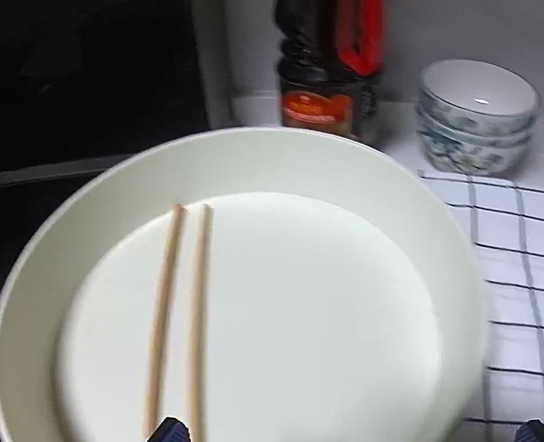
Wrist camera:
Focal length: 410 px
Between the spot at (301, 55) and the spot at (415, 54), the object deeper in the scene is the spot at (415, 54).
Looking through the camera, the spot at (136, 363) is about 23.9 cm away.
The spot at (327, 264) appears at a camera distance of 28.3 cm.
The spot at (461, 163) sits 35.2 cm from the camera.
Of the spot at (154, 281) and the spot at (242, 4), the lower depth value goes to the spot at (154, 281).
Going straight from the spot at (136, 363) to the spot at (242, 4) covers 37.2 cm.
